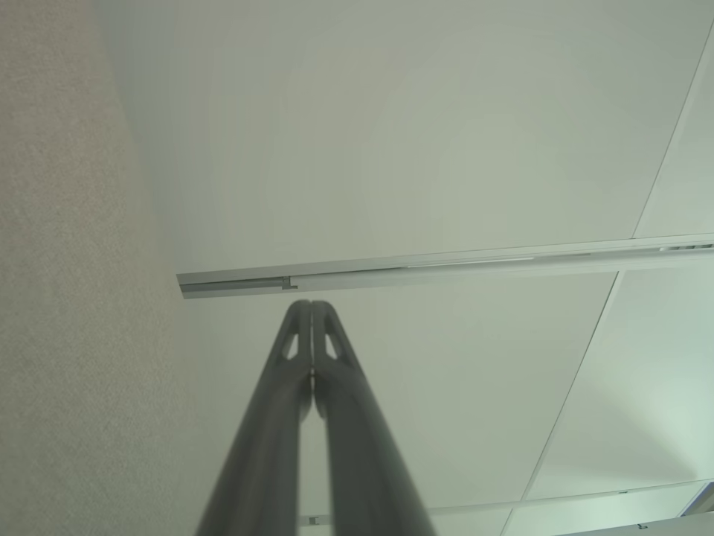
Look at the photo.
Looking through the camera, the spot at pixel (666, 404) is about 105.1 cm away.
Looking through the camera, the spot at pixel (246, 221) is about 66.8 cm away.
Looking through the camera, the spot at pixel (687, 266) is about 80.1 cm away.
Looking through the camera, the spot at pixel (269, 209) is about 66.0 cm away.
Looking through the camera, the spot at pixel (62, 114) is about 22.6 cm away.
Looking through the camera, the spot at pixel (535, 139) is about 62.8 cm away.
